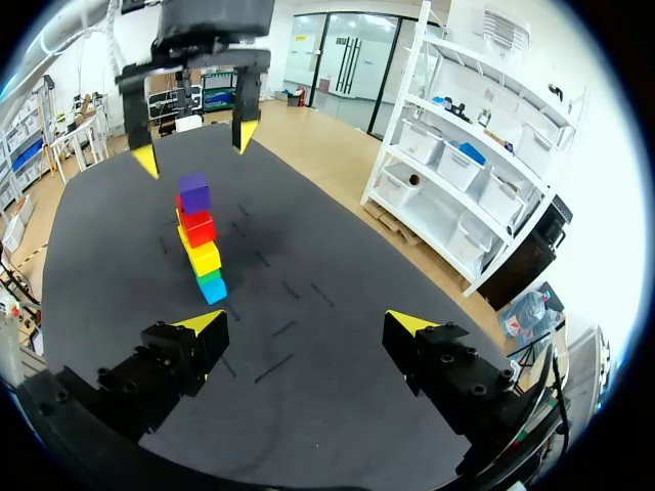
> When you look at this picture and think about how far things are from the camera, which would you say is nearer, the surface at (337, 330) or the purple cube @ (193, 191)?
purple cube @ (193, 191)
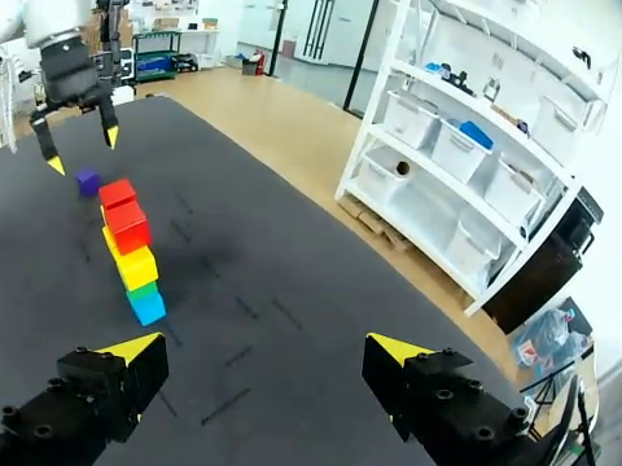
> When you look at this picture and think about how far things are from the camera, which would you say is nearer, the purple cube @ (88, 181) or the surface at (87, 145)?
purple cube @ (88, 181)
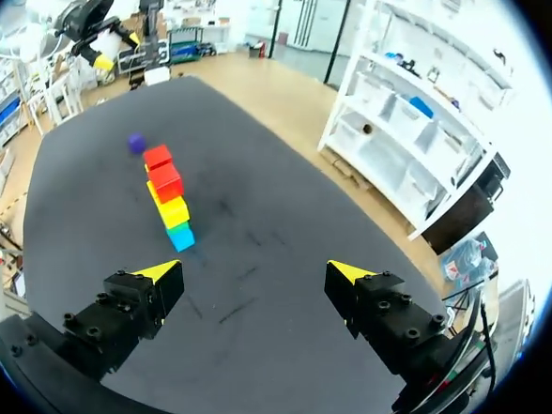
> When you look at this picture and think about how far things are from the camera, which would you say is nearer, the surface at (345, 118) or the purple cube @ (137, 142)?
purple cube @ (137, 142)
